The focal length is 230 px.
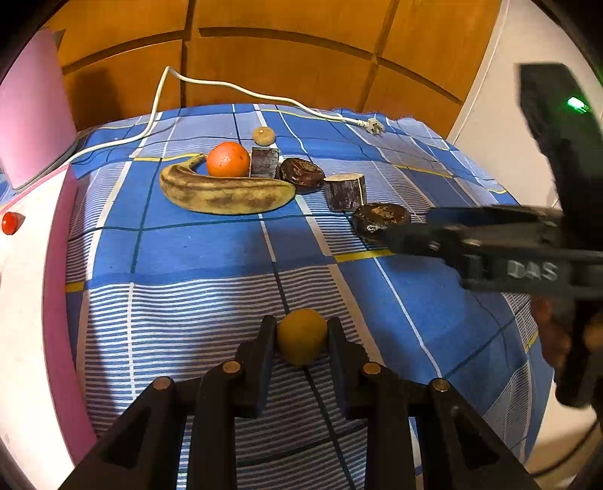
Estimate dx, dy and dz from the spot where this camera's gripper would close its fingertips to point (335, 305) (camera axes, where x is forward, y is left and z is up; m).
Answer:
(0.010, -0.022, 0.008)

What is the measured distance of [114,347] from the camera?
89 millimetres

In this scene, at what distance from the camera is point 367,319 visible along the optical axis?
0.14 meters

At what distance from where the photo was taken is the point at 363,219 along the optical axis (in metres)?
0.17

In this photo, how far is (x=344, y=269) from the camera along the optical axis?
0.16 meters

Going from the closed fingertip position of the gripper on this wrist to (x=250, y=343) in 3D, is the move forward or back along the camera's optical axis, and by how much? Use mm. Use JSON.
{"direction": "back", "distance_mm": 38}

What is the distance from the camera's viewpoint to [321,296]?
14.3 cm

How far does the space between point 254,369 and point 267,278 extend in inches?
2.84

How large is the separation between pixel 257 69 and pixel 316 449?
1.691 feet

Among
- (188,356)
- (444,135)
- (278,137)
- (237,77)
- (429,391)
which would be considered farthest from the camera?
(444,135)

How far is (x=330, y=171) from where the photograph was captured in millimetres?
246

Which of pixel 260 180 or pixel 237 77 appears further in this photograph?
pixel 237 77

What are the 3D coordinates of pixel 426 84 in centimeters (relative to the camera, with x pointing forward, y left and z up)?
(40.8, -33.7, 47.1)

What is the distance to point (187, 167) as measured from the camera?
0.594 feet

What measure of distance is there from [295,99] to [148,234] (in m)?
0.42

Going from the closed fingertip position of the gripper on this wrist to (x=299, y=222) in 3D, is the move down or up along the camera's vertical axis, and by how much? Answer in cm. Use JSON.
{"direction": "up", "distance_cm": 6.7}

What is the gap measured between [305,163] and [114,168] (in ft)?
0.67

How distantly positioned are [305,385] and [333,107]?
1.726ft

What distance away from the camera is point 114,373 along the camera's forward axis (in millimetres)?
81

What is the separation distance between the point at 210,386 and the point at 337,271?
0.11 meters

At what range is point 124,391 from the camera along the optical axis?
77 mm

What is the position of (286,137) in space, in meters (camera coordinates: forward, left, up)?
(0.278, 0.018, 0.168)

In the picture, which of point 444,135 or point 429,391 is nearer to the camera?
point 429,391

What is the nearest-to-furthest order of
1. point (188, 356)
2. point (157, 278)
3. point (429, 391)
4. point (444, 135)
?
1. point (429, 391)
2. point (188, 356)
3. point (157, 278)
4. point (444, 135)

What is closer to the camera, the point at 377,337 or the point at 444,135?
the point at 377,337

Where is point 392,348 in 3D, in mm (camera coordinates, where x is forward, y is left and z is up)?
(127, -57, -53)

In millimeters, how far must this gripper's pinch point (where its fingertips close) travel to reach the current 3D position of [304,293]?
20
